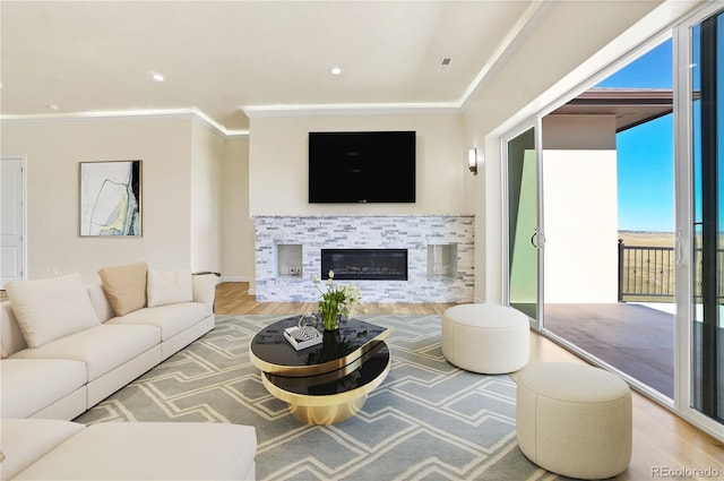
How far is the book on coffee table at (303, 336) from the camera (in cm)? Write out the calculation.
Edges: (283, 335), (323, 335)
True size: about 27.1 cm
Size in pixels = 323 - 283 = 40 px
Focal length: about 320 px
Depth = focal length * true size / size in pixels = 320 * 27.1 / 40 = 216.8 cm
